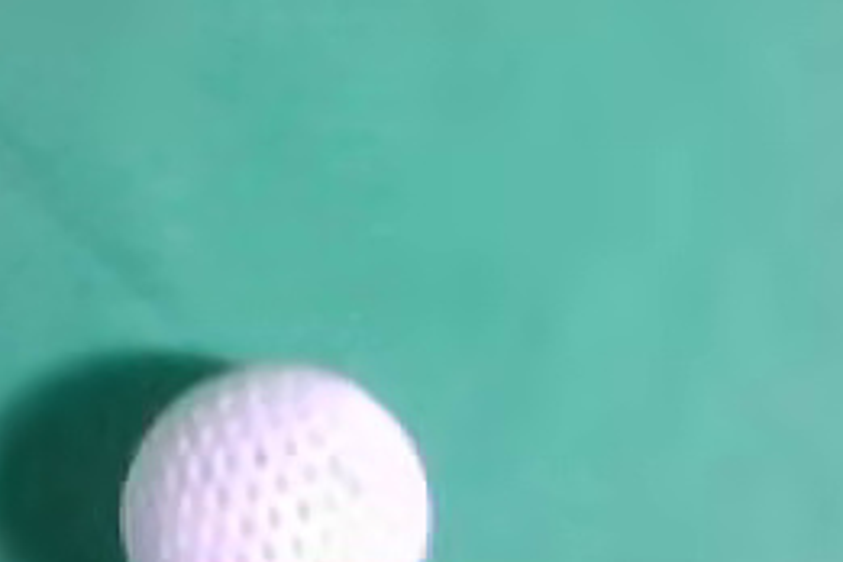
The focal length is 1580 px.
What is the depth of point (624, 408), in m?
0.231
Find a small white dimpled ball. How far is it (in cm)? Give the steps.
Location: (276, 502)
Opposite edges: (124, 518), (431, 518)
Apparent span = 431 - 124 = 307 px
Real span ~ 3.9 cm
Distance = focal length * real span / apparent span = 1580 * 3.9 / 307 = 20.1 cm
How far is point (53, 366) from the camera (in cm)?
22.8
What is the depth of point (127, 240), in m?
0.229
